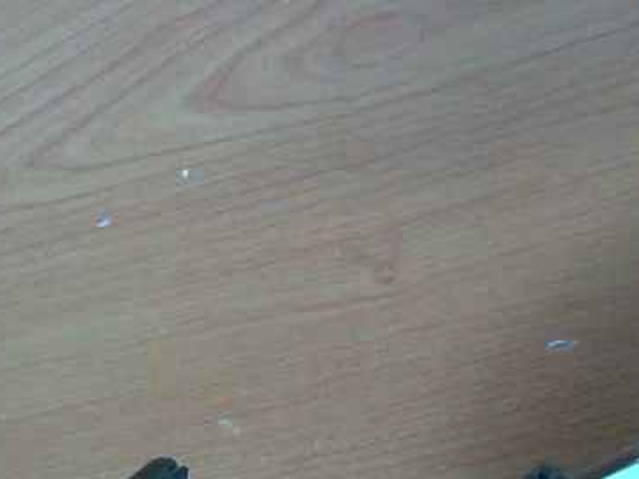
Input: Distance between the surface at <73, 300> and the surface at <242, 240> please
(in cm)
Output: 6.8
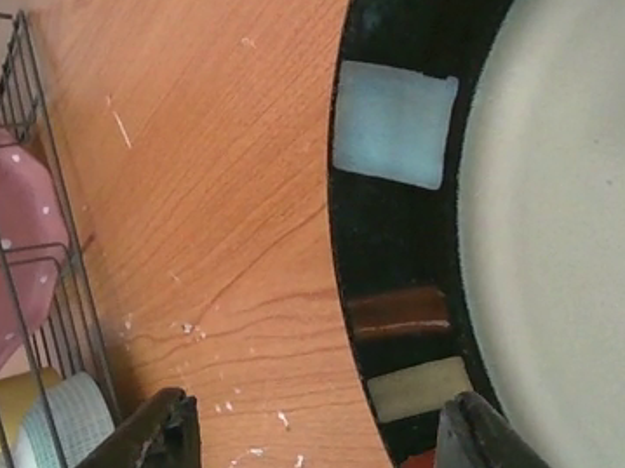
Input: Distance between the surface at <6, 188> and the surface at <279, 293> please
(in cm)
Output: 27.2
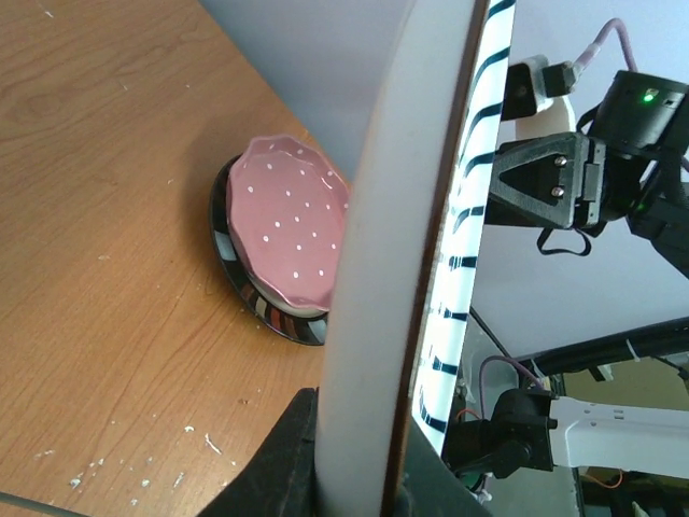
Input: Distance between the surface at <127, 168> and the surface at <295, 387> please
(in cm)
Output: 25.2
